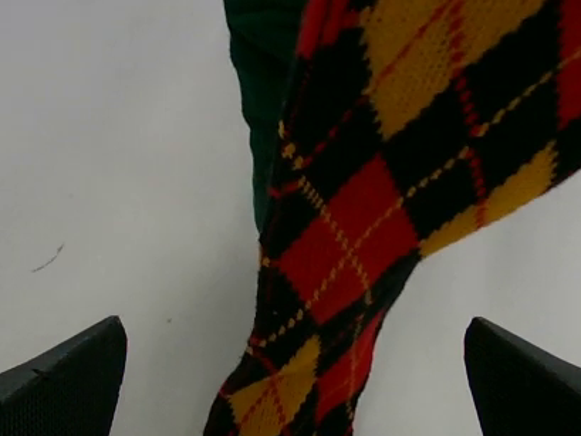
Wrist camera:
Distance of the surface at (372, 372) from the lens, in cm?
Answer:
25.8cm.
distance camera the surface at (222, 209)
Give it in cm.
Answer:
It's about 29.7cm away.
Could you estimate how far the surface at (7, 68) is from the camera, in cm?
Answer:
The surface at (7, 68) sits about 32.6cm away.
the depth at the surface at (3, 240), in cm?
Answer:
That's 26.3cm.
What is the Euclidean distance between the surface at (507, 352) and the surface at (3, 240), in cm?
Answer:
Somewhere around 23.2cm.
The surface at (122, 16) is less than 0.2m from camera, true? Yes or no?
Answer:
no
